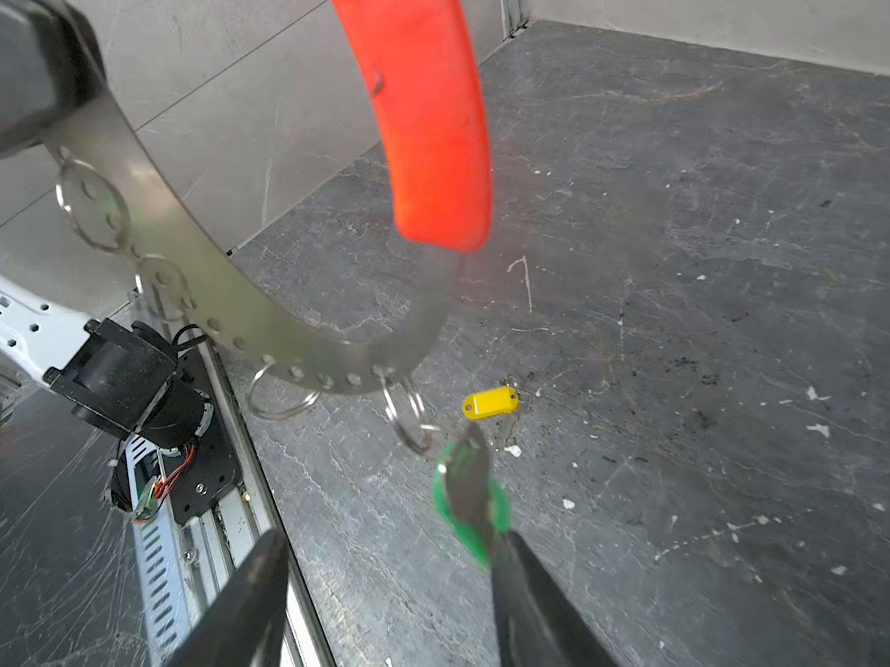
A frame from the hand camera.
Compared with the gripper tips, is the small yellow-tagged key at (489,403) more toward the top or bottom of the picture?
Top.

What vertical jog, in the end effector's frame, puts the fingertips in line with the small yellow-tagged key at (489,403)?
15.7 cm down.

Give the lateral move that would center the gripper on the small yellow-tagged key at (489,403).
8.9 cm right.

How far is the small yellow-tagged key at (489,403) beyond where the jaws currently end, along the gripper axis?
23.5 cm.

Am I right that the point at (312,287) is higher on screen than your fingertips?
Yes.

